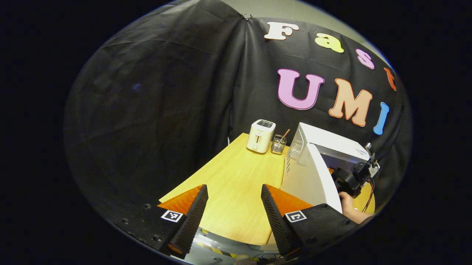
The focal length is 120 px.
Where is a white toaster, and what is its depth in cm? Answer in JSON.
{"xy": [263, 127], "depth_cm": 61.6}
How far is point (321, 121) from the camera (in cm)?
64.2
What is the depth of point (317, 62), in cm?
50.8
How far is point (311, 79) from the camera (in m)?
0.582
